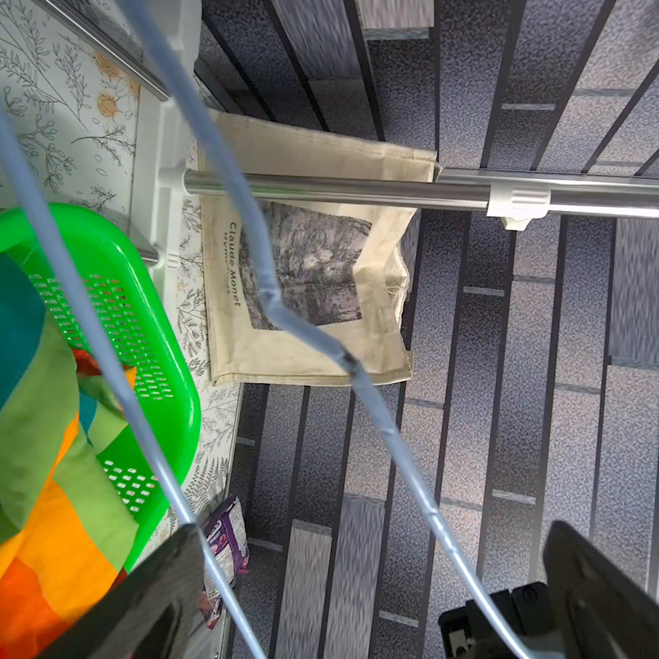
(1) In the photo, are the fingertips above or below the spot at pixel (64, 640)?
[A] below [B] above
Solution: B
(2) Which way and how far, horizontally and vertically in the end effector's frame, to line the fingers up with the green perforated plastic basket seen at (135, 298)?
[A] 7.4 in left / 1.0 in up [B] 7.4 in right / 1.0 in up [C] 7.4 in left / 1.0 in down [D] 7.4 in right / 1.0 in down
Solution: C
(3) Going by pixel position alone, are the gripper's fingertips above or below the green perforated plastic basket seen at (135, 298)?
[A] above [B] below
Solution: B
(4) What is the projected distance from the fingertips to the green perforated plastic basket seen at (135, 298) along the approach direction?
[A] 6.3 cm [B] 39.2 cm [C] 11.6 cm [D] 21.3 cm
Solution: D
